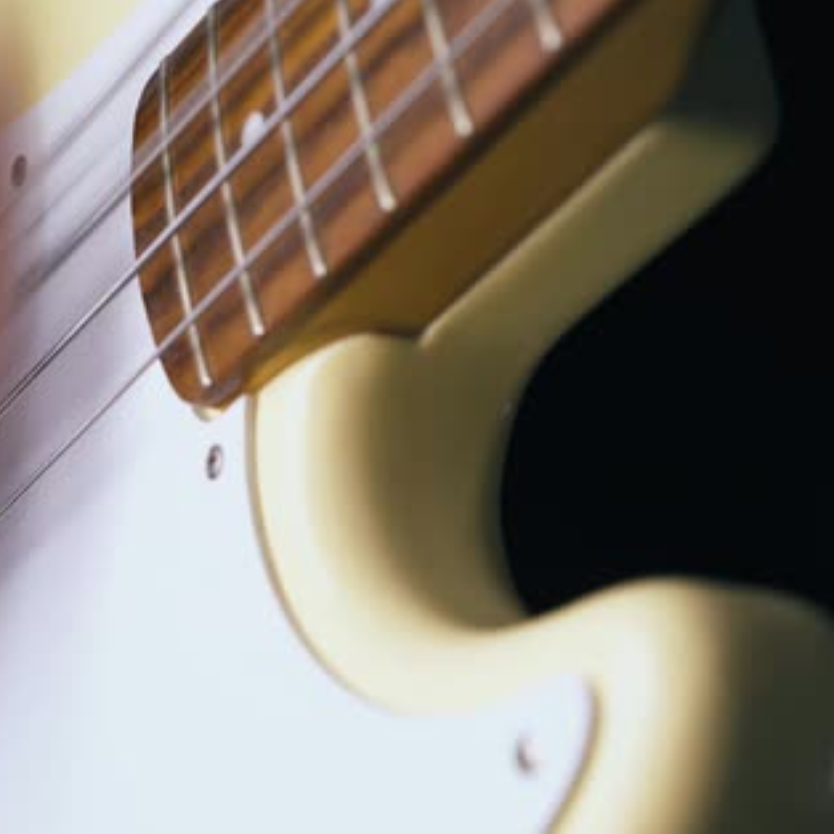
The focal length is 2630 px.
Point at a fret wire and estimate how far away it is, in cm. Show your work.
Position in the image: (227, 179)
Endpoints: (211, 9), (253, 335)
Apparent span = √((253 − 211)² + (335 − 9)²) = 329 px
Real span ≈ 5.8 cm
Depth = focal length × real span / apparent span = 2630 × 5.8 / 329 = 46.4 cm
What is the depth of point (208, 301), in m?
0.475
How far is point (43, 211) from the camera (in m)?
0.538
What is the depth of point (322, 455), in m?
0.455
